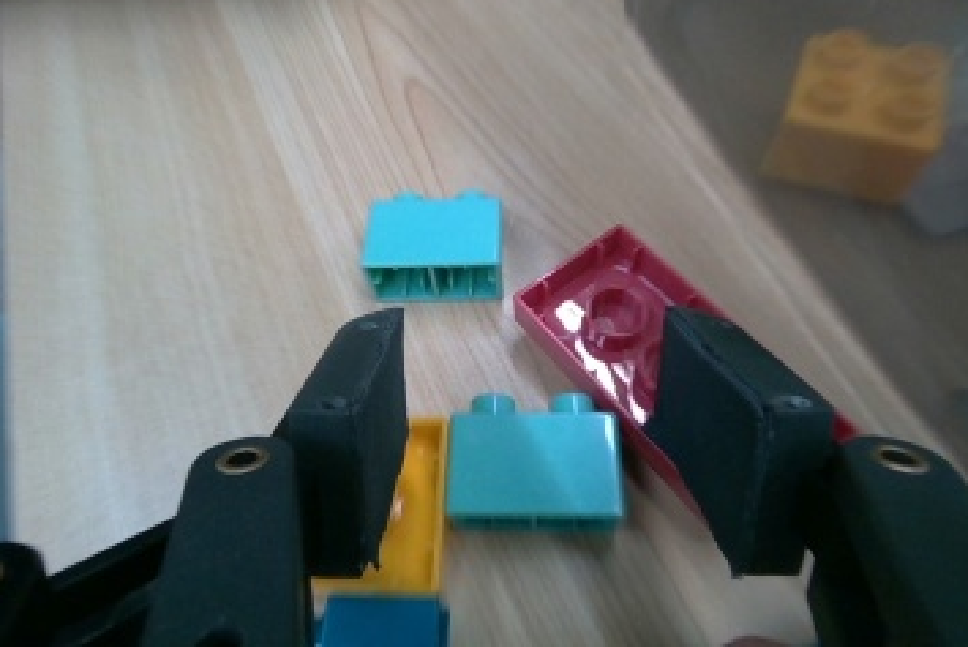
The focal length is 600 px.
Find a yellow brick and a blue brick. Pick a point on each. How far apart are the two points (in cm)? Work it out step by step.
Yellow brick: at (865, 118), depth ≈ 13.3 cm
Blue brick: at (432, 260), depth ≈ 13.2 cm
Offset in the image plane ≈ 10.3 cm
Depth offset = 13.3 - 13.2 = 0.1 cm
Total distance = √(offset in the image plane² + depth offset²) = √(10.3² + 0.1²) = 10.3 cm
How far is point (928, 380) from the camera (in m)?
0.124
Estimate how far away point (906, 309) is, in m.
0.132
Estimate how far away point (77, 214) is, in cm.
16.8
